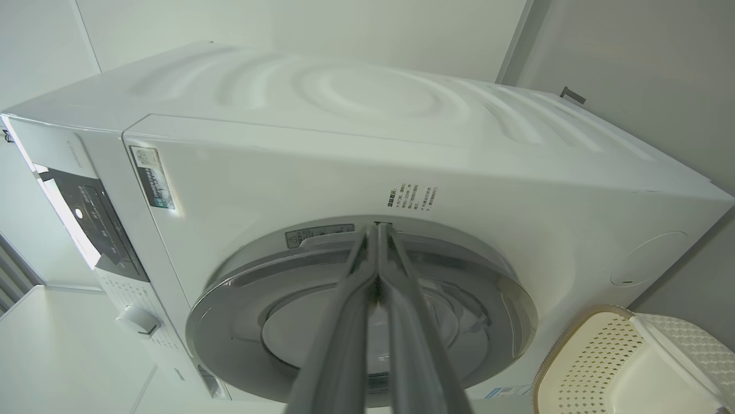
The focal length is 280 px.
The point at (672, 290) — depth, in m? 0.321 m
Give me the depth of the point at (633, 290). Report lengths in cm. 31.9 cm
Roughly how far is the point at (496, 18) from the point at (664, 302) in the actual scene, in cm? 64.0 cm
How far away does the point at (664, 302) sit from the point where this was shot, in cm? 33.3 cm
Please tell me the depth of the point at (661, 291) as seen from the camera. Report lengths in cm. 32.8 cm
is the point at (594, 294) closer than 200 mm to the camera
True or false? false
